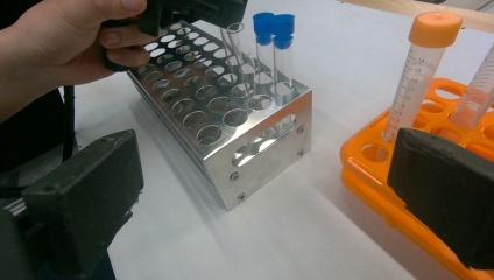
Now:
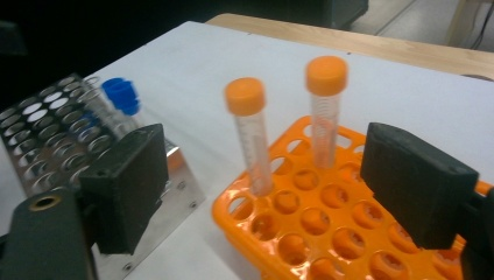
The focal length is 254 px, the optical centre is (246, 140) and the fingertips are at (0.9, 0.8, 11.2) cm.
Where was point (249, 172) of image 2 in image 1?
[392, 115]
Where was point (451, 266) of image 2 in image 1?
out of view
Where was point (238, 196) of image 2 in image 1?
[370, 140]
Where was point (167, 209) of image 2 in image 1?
[283, 149]
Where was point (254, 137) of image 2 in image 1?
[426, 75]
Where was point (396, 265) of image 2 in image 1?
out of view
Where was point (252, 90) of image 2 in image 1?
[451, 20]
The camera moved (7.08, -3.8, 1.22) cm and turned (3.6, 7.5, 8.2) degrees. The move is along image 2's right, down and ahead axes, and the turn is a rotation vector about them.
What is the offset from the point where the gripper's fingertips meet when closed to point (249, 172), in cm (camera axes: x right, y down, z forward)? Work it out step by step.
Same point in image 1: (392, 115)
Lens distortion: small
With the camera's turn undone = (392, 115) rotated by (-3.6, -7.5, -8.2) degrees = (346, 115)
Disparity in x = 346 - 249 = 97 px
Pixels from centre = 346 - 246 = 100 px
Depth = (focal length * move right - pixels from centre * move ahead) / disparity = (254 * 7.08 - 100 * 1.22) / 97 = (1798.32 - 122) / 97 = 1676.32 / 97 = 17.3 cm
Right of the camera = (x - centre x) * depth / focal length = (249 - 246) * 17.3 / 254 = 0.2 cm
Down from the camera = (y - centre y) * depth / focal length = (172 - 140) * 17.3 / 254 = 2.2 cm
Offset = (right, down, depth) - fingertips = (0.2, 2.2, 17.3) - (0.9, 0.8, 11.2) = (-0.7, 1.4, 6.1) cm
If I closed now, would that point be between the fingertips? no
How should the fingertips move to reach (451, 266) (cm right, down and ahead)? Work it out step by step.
Same point in image 1: out of view, so can't triangulate
Depth by eye: about 12.8 cm
Right of the camera: about 10.5 cm
Down from the camera: about 6.4 cm
Offset = (right, down, depth) - fingertips = (10.5, 6.4, 12.8) - (0.9, 0.8, 11.2) = (9.6, 5.6, 1.6) cm
If I closed now, would that point be between the fingertips? no
